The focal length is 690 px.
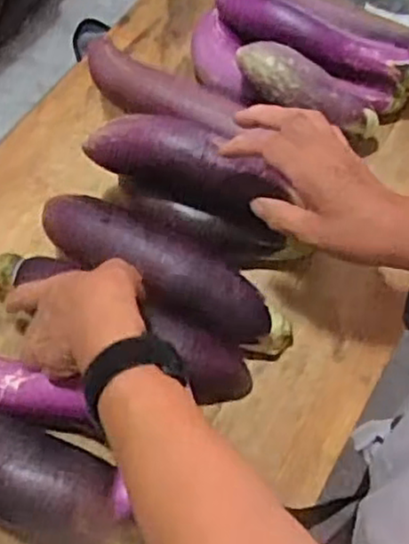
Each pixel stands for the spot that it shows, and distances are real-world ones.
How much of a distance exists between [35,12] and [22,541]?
1600 millimetres

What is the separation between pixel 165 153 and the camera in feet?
1.799

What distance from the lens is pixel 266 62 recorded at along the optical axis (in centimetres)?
59.2

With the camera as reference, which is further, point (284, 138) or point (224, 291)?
point (224, 291)

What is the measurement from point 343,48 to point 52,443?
1.415 feet

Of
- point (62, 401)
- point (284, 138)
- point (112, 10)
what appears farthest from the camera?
point (112, 10)

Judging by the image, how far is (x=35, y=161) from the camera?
2.188 feet

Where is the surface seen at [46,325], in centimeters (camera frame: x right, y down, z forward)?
(-11.3, 3.7, 50.1)

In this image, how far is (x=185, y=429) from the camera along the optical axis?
38.6 centimetres

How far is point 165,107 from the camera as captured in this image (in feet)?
1.958

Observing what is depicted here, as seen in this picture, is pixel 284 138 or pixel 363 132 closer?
pixel 284 138

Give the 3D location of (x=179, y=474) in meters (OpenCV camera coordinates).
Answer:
(-0.013, 0.102, 0.359)

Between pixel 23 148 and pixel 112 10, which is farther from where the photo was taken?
pixel 112 10

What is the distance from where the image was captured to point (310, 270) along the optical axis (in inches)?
23.79

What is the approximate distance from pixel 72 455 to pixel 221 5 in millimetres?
431

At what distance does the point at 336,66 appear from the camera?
642 mm

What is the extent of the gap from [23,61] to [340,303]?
52.85 inches

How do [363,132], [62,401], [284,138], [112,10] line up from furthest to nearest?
1. [112,10]
2. [363,132]
3. [62,401]
4. [284,138]

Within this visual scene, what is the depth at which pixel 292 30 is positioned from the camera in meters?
0.639

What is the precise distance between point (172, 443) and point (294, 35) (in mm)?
425

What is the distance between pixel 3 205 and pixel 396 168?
0.378 metres

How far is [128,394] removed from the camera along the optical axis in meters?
0.395

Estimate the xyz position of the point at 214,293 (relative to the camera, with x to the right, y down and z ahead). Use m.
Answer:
(0.008, 0.016, 0.555)
